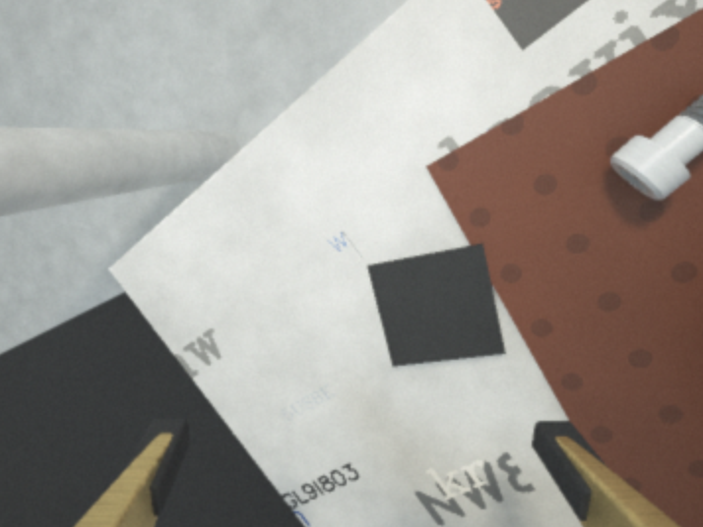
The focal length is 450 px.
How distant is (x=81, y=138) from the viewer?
1.619 ft

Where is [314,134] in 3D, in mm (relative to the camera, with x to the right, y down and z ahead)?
(-20, -65, 221)

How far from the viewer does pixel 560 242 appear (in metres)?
0.212

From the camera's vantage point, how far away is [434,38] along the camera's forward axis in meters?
0.199

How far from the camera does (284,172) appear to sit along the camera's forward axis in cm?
22.9

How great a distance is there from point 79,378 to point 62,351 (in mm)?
28

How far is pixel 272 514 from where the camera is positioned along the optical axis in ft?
1.529

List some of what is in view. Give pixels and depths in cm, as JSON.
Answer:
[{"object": "bolt", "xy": [684, 138], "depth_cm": 17.5}, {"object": "tile", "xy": [438, 305], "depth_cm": 22.9}]

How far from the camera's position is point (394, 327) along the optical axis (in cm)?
23.6

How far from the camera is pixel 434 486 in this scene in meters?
0.263

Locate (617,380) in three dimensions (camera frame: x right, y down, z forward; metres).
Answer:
(0.123, 0.054, 0.225)

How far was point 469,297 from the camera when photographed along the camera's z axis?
22.5cm
